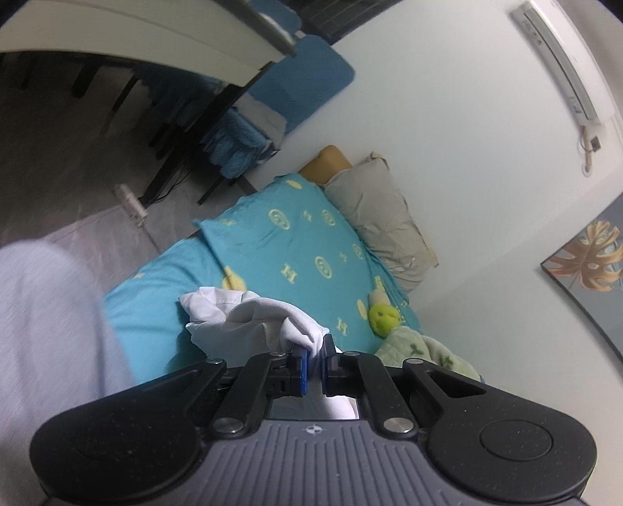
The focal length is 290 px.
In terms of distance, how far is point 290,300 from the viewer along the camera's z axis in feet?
2.100

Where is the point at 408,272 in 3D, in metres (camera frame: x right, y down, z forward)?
(0.461, 0.010, 1.374)

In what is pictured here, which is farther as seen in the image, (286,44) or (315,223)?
(315,223)

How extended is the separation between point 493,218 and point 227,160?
4.660 feet

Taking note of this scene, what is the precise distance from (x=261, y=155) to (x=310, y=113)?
1.344 ft

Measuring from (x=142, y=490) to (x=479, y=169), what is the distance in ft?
5.486

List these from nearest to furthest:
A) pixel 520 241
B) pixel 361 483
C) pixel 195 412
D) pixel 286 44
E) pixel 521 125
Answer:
pixel 361 483
pixel 195 412
pixel 286 44
pixel 521 125
pixel 520 241

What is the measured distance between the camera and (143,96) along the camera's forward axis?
1.231 meters

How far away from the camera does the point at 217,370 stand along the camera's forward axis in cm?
8.7

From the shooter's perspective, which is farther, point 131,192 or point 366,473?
point 131,192

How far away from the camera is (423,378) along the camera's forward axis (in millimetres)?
82

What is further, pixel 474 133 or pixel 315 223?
pixel 474 133

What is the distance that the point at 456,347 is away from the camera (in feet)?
4.223

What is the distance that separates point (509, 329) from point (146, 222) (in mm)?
1590

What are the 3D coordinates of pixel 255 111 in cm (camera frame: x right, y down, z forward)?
(-26.4, -71.4, 114.1)

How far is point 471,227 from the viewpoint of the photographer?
4.778 ft

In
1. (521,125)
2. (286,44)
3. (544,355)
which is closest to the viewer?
(286,44)

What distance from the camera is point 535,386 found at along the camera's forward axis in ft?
2.601

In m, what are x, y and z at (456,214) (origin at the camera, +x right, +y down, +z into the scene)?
(0.781, -0.308, 1.439)

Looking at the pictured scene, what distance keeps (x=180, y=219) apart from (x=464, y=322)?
1.448 m

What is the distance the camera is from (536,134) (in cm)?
112.9

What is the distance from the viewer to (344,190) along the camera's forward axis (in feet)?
4.263

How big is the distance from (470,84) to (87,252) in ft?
5.918
